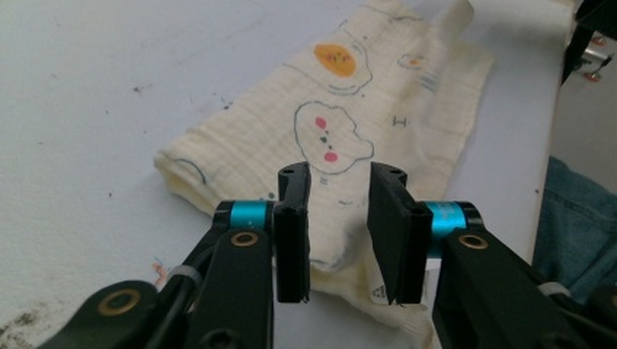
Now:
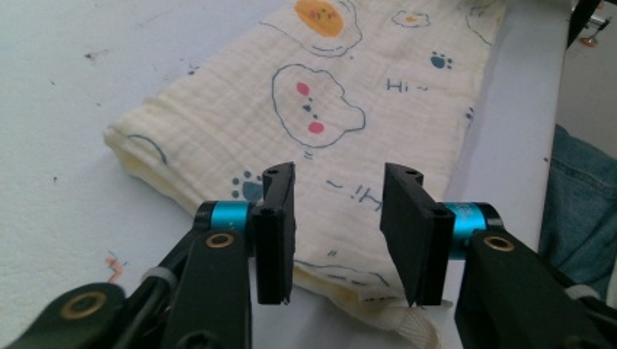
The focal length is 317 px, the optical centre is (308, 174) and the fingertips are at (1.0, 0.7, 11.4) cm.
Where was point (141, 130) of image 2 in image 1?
[186, 155]
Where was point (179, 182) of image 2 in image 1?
[215, 200]
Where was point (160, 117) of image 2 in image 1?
[201, 144]
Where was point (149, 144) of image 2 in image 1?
[192, 167]
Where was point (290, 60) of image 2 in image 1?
[310, 97]
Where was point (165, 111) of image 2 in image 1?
[204, 139]
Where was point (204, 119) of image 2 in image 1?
[237, 148]
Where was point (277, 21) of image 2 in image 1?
[299, 63]
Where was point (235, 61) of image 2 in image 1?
[263, 98]
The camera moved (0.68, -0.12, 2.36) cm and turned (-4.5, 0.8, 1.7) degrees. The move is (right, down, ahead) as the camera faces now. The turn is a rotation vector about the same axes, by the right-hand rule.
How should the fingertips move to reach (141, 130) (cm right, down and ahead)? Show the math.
Same point in image 1: (186, 155)
Lens distortion: small
Corrected for the turn = (186, 155) rotated by (4.5, -0.8, -1.7) degrees = (179, 133)
Shift in x = 179 - 141 = 38 px
Pixels from centre = 179 - 308 = -129 px
Depth = (focal length × move right - pixels from centre × move ahead) / shift = (317 × 0.68 - (-129) × 2.36) / 38 = (215.56 - (-304.44)) / 38 = 520 / 38 = 13.7 cm
Right of the camera = (x - centre x) × depth / focal length = (141 - 308) × 13.7 / 317 = -7.2 cm
Down from the camera = (y - centre y) × depth / focal length = (130 - 174) × 13.7 / 317 = -1.9 cm
From the fingertips = (right, down, depth) - fingertips = (-7.2, -1.9, 13.7) - (1.0, 0.7, 11.4) = (-8.2, -2.6, 2.3) cm
Would the fingertips close on that exact spot? no
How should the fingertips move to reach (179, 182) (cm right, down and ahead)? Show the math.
Same point in image 1: (215, 200)
Lens distortion: small
Corrected for the turn = (215, 200) rotated by (4.5, -0.8, -1.7) degrees = (211, 178)
Shift in x = 211 - 179 = 32 px
Pixels from centre = 211 - 308 = -97 px
Depth = (focal length × move right - pixels from centre × move ahead) / shift = (317 × 0.68 - (-97) × 2.36) / 32 = (215.56 - (-228.92)) / 32 = 444.48 / 32 = 13.9 cm
Right of the camera = (x - centre x) × depth / focal length = (179 - 308) × 13.9 / 317 = -5.7 cm
Down from the camera = (y - centre y) × depth / focal length = (182 - 174) × 13.9 / 317 = 0.4 cm
From the fingertips = (right, down, depth) - fingertips = (-5.7, 0.4, 13.9) - (1.0, 0.7, 11.4) = (-6.7, -0.3, 2.5) cm
Would the fingertips close on that exact spot? no
